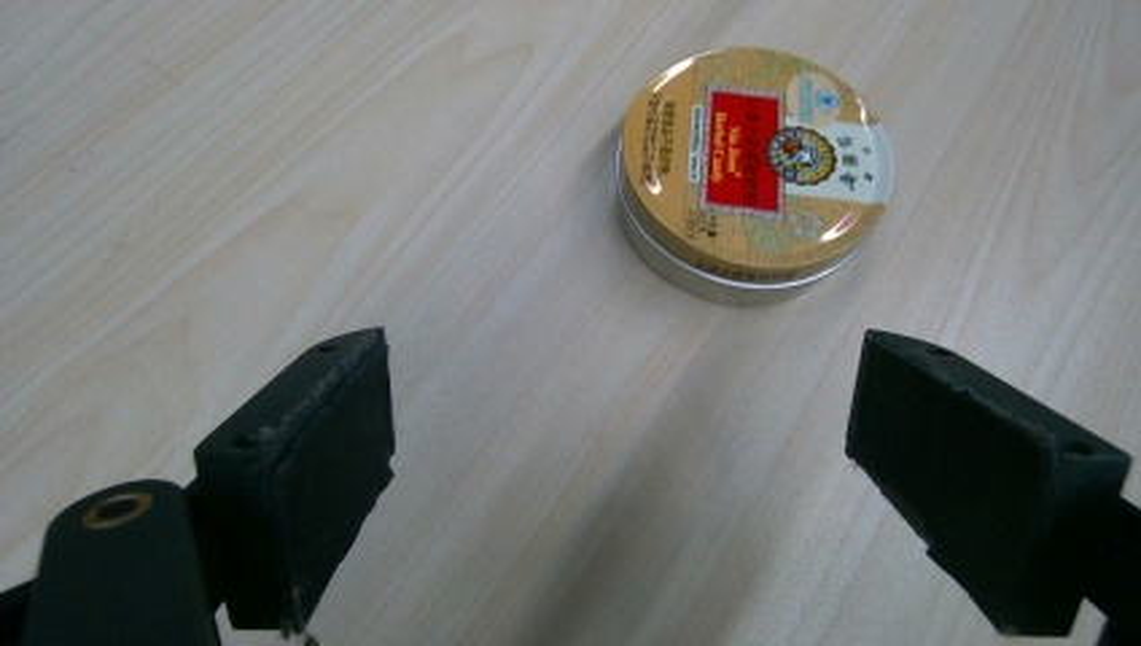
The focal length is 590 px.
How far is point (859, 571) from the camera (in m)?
0.136
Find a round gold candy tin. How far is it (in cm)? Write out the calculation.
Location: (754, 154)
Edges: (621, 220), (875, 121)
Span in pixels = √((875 − 621)² + (220 − 121)²) = 273 px
True span ≈ 7.2 cm
Depth = focal length × true span ÷ span in pixels = 590 × 7.2 ÷ 273 = 15.6 cm
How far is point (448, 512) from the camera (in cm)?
14.0
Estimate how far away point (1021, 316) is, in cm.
16.0
